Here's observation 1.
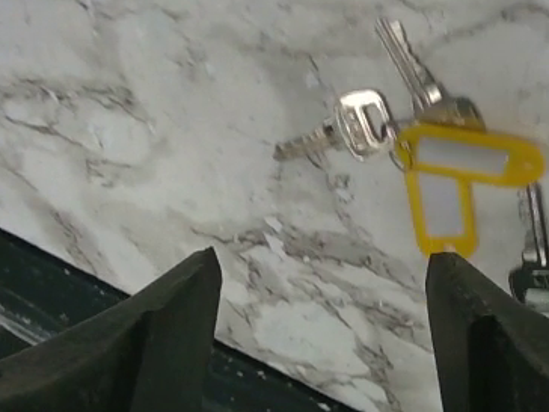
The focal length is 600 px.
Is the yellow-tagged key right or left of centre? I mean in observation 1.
right
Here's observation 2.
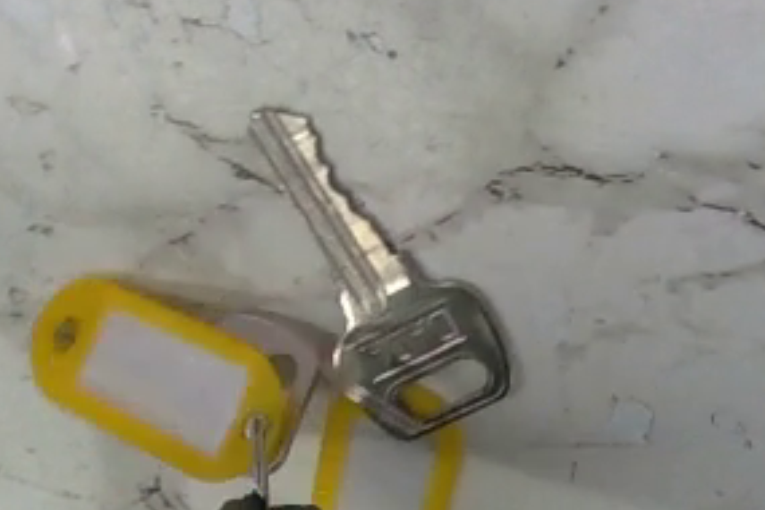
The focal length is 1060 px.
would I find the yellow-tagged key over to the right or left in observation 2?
left
